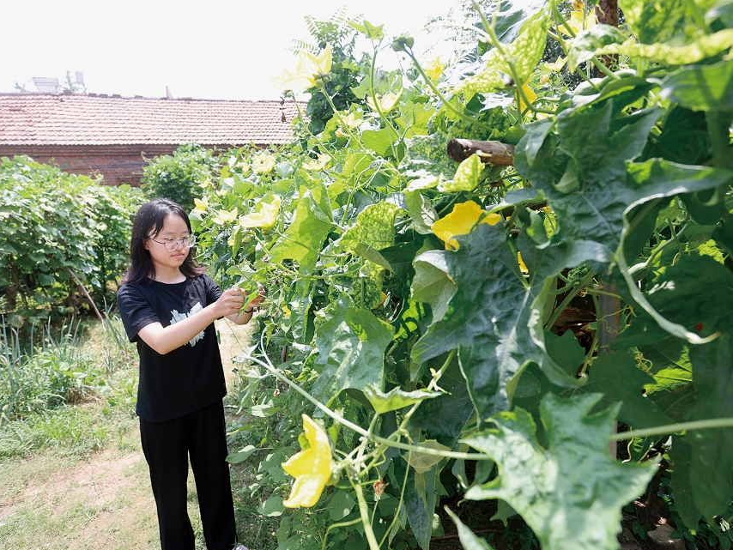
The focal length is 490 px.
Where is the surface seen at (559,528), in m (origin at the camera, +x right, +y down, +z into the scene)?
(0.12, 0.16, 0.31)

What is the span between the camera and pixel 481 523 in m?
2.06

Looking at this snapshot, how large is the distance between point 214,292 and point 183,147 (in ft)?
28.2

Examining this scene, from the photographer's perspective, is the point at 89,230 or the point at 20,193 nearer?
the point at 20,193

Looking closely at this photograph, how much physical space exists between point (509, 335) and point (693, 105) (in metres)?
0.24

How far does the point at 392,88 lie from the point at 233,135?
47.4 ft

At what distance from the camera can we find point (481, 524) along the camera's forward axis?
2.05m

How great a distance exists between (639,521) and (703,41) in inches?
83.9

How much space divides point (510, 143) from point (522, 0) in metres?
0.39

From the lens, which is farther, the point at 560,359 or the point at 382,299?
the point at 382,299

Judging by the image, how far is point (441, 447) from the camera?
22.8 inches

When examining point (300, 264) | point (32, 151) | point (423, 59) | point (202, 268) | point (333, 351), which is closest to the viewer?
point (333, 351)

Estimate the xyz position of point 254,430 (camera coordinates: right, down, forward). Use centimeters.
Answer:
(-52, 72, 227)

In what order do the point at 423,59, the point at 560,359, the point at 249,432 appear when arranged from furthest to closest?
1. the point at 249,432
2. the point at 423,59
3. the point at 560,359

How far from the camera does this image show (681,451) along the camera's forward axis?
1.79ft

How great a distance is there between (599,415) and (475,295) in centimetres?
18

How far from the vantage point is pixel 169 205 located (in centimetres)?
218

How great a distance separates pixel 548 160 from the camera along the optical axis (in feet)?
1.69

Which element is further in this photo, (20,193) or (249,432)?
(20,193)

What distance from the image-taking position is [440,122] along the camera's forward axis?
801mm

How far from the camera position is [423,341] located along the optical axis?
0.52m

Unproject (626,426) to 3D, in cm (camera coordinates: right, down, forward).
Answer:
(99, 58, 187)

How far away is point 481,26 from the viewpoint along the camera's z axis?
1445mm
